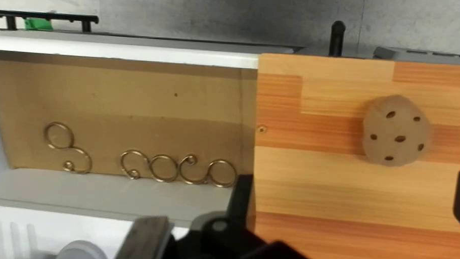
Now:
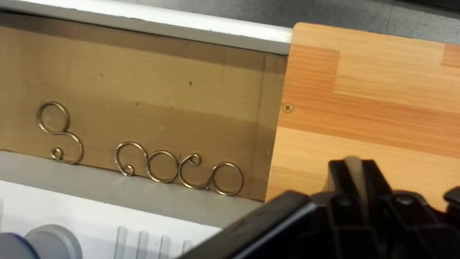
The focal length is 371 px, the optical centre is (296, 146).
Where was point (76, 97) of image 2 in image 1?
[74, 116]
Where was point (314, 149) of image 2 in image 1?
[288, 162]
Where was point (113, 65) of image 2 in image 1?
[102, 84]
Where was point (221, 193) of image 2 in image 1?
[218, 186]
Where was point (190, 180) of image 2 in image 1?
[189, 177]
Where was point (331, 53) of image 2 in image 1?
[295, 78]
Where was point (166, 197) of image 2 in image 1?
[171, 199]
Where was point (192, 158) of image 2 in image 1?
[189, 158]
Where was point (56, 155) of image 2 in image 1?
[68, 167]
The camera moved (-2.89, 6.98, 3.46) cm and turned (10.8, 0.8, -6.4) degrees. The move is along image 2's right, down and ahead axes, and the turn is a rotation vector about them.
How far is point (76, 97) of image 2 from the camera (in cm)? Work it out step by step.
Same point in image 1: (74, 116)
Lens distortion: small
Without the rotation = (74, 116) rotated by (-10.8, -0.8, 6.4) degrees = (69, 161)
Shift in y = 161 - 97 = 64 px
Pixels from centre = 161 - 146 = 15 px
Depth = (focal length * move down - pixels from centre * move ahead) / shift = (371 * 6.98 - 15 * 3.46) / 64 = (2589.58 - 51.9) / 64 = 2537.68 / 64 = 39.7 cm
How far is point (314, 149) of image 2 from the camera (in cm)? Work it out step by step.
Same point in image 1: (288, 162)
Lens distortion: small
Without the rotation = (288, 162) rotated by (-10.8, -0.8, 6.4) degrees = (277, 232)
Shift in y = 232 - 149 = 83 px
Pixels from centre = 232 - 146 = 86 px
Depth = (focal length * move down - pixels from centre * move ahead) / shift = (371 * 6.98 - 86 * 3.46) / 83 = (2589.58 - 297.56) / 83 = 2292.02 / 83 = 27.6 cm
